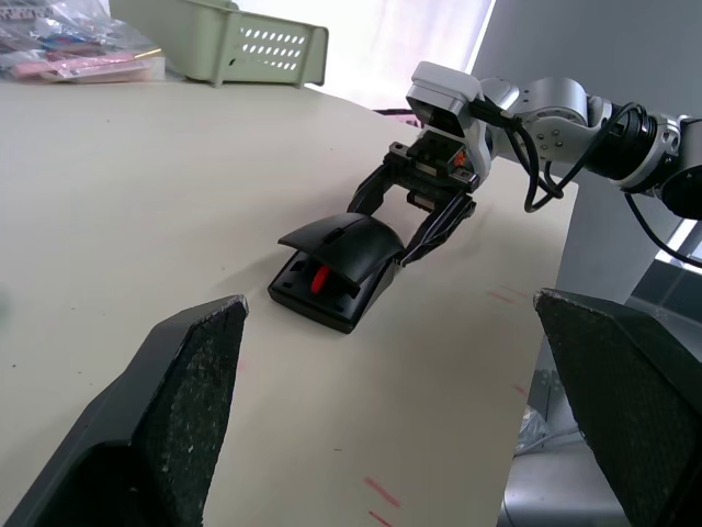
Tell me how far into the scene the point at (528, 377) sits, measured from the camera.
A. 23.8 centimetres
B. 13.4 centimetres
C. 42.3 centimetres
A
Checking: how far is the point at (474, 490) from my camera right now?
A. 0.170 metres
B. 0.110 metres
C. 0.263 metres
A
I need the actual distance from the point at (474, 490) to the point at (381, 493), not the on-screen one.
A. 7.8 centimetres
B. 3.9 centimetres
B
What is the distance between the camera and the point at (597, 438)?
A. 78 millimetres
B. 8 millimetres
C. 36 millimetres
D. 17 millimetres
A
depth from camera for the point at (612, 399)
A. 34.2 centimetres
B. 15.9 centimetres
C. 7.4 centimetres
C
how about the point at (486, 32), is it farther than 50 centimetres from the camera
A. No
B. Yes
B
